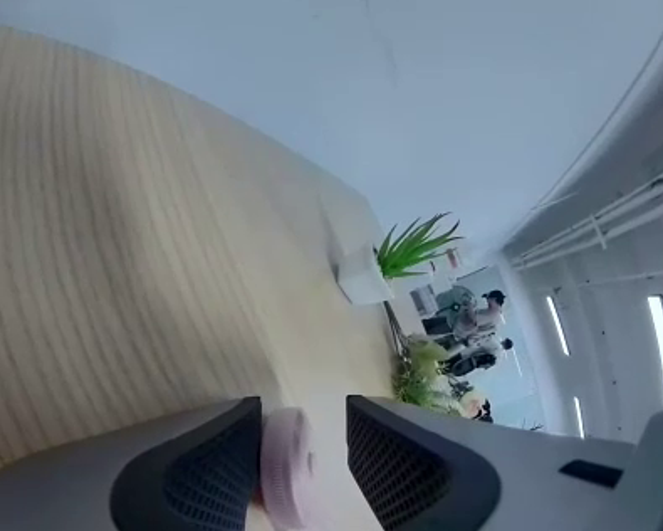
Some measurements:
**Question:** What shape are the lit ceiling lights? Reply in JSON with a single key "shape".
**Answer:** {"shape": "long thin rectangle"}

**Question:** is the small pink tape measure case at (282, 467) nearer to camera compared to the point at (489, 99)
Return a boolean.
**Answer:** true

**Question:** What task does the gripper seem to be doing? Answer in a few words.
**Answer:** Grasping a round pink object

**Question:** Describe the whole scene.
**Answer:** A gripper with two dark, textured fingers is over a light wood-grain surface, with a round pink object between the fingers. A spiky green plant in a white pot stands further along the surface, with more greenery beyond it. The view is tilted, and in the background there are people in a room with white walls and bright ceiling lights.

